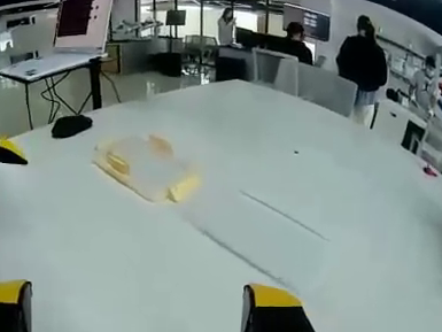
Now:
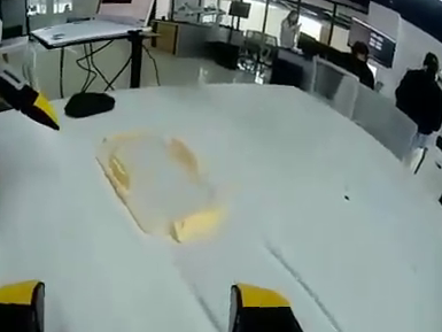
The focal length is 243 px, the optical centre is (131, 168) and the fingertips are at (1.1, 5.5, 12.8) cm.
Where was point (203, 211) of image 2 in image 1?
[187, 178]
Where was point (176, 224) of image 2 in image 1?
[172, 190]
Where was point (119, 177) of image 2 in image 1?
[119, 168]
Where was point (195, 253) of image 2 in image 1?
[191, 206]
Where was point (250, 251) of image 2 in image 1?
[231, 197]
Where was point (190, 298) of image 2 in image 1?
[197, 234]
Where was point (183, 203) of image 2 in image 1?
[170, 177]
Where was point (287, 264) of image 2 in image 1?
[261, 201]
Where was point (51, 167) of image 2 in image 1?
[50, 180]
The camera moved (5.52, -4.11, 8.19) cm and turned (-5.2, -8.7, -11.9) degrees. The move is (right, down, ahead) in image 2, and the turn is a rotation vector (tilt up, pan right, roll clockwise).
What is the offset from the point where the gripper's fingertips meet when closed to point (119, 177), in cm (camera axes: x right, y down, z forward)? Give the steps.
Same point in image 1: (119, 168)
Lens distortion: small
With the camera's turn undone = (119, 168) rotated by (5.2, 8.7, 11.9) degrees = (158, 147)
Disparity in x = 158 - 119 = 39 px
Pixels from centre = 158 - 131 = 27 px
Depth = (focal length * move right - pixels from centre * move ahead) / disparity = (243 * 5.52 - 27 * 8.19) / 39 = (1341.36 - 221.13) / 39 = 1120.23 / 39 = 28.7 cm
Right of the camera = (x - centre x) * depth / focal length = (119 - 131) * 28.7 / 243 = -1.4 cm
Down from the camera = (y - centre y) * depth / focal length = (177 - 168) * 28.7 / 243 = 1.1 cm
Offset = (right, down, depth) - fingertips = (-1.4, 1.1, 28.7) - (1.1, 5.5, 12.8) = (-2.5, -4.4, 15.9) cm
Is that point where the fingertips would close? no
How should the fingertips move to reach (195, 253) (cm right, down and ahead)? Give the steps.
Same point in image 1: (191, 206)
Lens distortion: too large to triangulate
Depth: about 22.4 cm
Right of the camera: about 6.4 cm
Down from the camera: about 8.4 cm
Offset = (right, down, depth) - fingertips = (6.4, 8.4, 22.4) - (1.1, 5.5, 12.8) = (5.3, 2.9, 9.6) cm
Is that point where the fingertips would close? no
